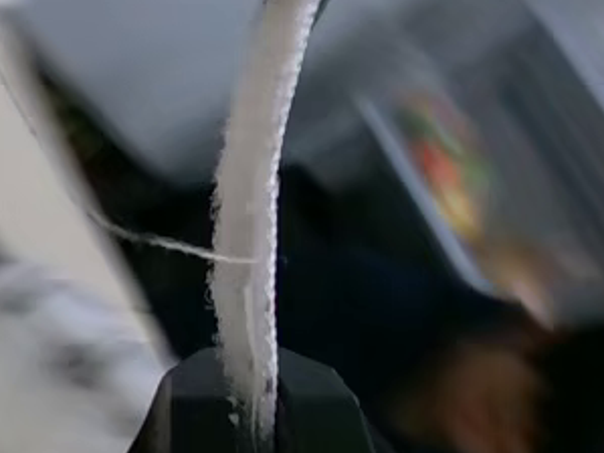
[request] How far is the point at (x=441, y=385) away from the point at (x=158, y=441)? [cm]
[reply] 87.6 centimeters
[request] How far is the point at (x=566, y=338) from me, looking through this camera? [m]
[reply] 0.899 meters
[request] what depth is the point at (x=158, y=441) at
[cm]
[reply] 6.8 centimeters
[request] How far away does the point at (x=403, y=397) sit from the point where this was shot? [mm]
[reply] 920 millimeters
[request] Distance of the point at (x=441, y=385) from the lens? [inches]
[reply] 35.9 inches
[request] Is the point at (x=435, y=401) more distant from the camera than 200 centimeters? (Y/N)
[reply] N
